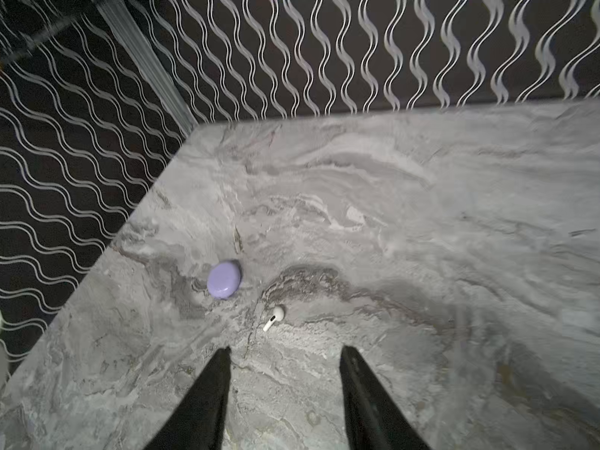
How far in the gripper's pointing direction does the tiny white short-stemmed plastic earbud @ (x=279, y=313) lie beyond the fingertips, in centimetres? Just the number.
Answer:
16.5
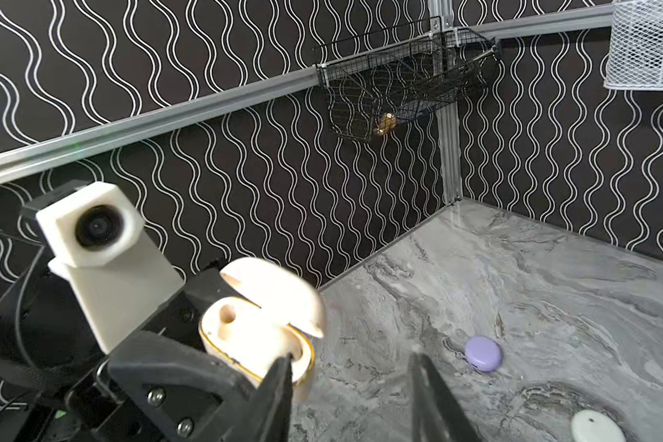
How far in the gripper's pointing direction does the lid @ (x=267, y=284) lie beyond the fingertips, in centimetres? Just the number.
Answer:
4.6
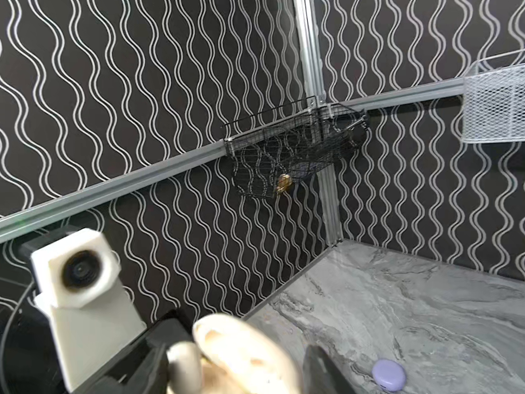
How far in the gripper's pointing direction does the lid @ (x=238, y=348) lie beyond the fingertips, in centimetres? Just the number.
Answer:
1.2
